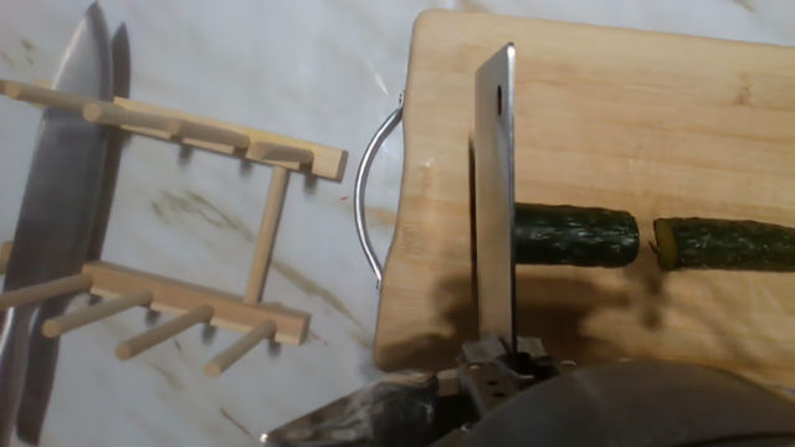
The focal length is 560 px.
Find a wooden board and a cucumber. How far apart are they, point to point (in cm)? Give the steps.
Wooden board: pixel (697, 137), depth ≈ 34.7 cm
Cucumber: pixel (724, 245), depth ≈ 32.3 cm
Offset across the image ≈ 6.6 cm
Depth offset = 34.7 - 32.3 = 2.4 cm
Distance = sqrt(offset across the image^2 + depth offset^2) = sqrt(6.6^2 + 2.4^2) = 7.0 cm
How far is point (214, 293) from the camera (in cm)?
37.9
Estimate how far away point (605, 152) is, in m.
0.350
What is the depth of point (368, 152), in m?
0.371
